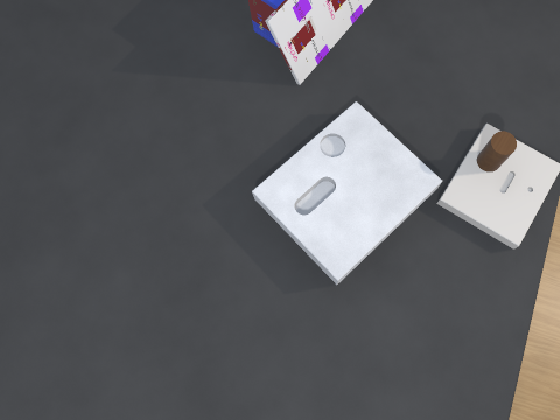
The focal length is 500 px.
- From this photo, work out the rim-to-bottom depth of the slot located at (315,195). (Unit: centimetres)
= 1.0
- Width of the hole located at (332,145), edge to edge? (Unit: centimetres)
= 2.1
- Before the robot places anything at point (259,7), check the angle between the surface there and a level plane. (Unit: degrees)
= 90
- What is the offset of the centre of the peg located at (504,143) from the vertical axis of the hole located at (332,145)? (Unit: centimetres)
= 13.0
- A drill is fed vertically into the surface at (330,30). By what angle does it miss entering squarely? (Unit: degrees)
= 66
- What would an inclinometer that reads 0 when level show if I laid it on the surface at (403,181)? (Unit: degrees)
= 0
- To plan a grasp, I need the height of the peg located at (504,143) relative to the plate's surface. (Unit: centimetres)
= 3.6
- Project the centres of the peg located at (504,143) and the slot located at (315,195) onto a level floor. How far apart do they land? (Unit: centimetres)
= 14.8
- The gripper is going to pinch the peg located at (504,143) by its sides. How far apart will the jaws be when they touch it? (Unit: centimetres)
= 2.0
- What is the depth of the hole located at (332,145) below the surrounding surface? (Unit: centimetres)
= 0.5
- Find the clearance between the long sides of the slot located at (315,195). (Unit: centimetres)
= 1.5
